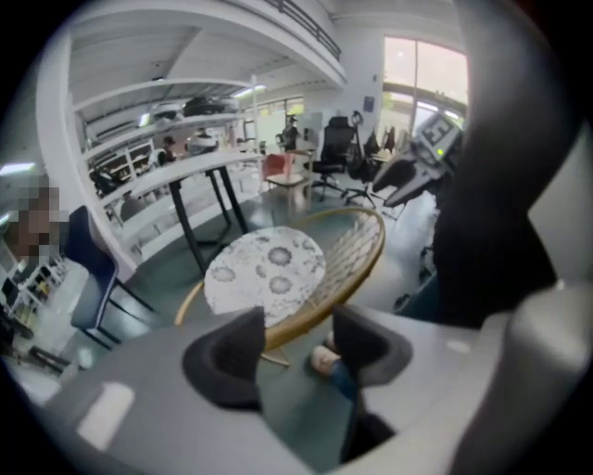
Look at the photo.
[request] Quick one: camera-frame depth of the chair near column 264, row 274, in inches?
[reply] Approximately 17.9 inches.
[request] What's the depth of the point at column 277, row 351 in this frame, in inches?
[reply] Approximately 24.5 inches.
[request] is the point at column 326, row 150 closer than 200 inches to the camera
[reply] Yes.
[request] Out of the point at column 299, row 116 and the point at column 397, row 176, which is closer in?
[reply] The point at column 397, row 176.
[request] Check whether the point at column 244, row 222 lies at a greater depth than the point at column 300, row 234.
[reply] Yes.
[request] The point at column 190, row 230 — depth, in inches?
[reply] Approximately 29.5 inches.
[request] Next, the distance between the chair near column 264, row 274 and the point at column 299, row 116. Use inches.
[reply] Approximately 201.3 inches.
